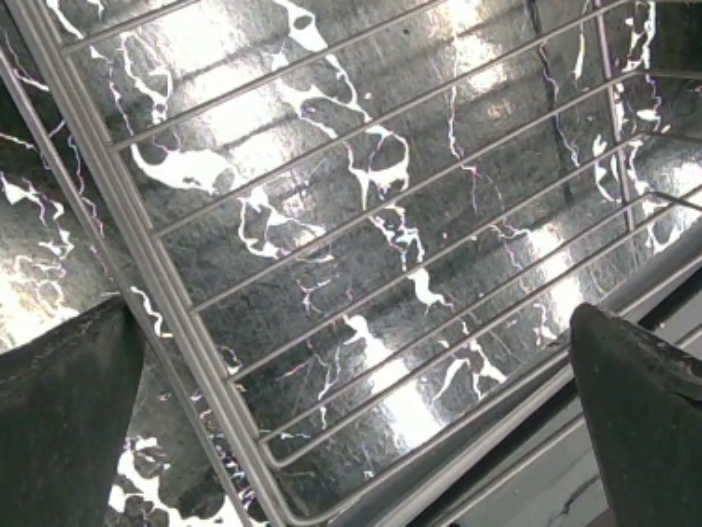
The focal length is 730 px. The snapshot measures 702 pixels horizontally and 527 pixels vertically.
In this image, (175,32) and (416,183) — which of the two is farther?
(416,183)

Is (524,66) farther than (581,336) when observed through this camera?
Yes

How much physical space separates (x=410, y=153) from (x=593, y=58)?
0.099 meters

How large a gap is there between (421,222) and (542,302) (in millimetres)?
88

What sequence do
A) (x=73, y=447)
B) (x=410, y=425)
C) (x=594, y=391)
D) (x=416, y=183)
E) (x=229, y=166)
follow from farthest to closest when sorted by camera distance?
(x=410, y=425) > (x=416, y=183) > (x=229, y=166) > (x=594, y=391) > (x=73, y=447)

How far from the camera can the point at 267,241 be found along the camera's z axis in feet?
0.892

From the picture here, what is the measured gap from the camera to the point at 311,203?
275 mm

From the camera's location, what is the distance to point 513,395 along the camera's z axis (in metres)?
0.363

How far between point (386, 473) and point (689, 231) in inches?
8.16

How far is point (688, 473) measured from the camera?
100mm

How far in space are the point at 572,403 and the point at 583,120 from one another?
6.09 inches

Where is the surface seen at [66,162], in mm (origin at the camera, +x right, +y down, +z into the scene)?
(-90, -32, 229)

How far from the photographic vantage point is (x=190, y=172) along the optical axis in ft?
0.820

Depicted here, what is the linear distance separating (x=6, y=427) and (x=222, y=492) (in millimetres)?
222

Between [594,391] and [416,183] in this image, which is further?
[416,183]

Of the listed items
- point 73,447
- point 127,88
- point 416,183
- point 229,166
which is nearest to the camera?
point 73,447

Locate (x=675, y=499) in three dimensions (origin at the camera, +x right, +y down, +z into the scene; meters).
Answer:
(0.047, 0.034, 0.104)

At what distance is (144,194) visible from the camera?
245 millimetres

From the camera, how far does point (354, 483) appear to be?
1.096 feet

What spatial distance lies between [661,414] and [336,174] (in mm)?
184

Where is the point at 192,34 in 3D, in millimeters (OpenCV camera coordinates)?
(-52, -75, 234)

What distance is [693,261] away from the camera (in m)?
0.396

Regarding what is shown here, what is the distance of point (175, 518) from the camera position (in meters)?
0.295
